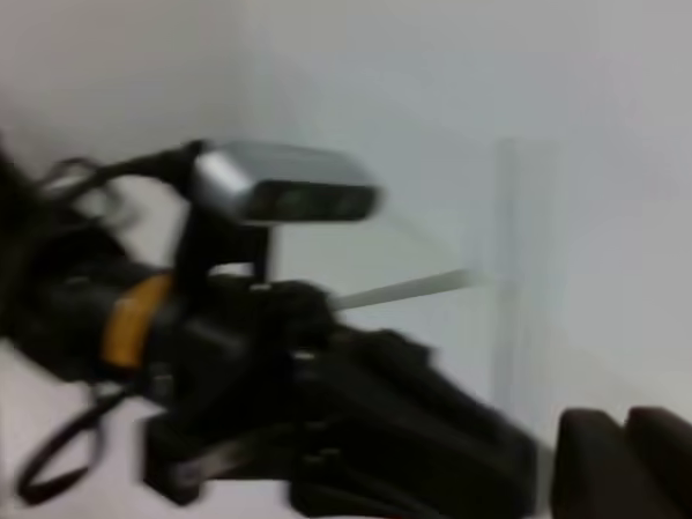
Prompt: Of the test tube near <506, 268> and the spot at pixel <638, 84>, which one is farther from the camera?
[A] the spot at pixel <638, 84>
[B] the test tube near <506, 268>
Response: B

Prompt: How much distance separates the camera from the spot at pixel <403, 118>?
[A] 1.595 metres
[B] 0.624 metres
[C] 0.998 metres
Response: C

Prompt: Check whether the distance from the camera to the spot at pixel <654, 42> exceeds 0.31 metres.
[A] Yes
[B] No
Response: A

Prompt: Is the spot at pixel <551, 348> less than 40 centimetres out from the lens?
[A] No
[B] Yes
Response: A

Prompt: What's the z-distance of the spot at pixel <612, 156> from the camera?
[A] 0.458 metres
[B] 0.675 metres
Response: B

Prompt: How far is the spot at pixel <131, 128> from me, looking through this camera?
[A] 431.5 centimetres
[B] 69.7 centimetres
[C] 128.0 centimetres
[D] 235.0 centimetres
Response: C

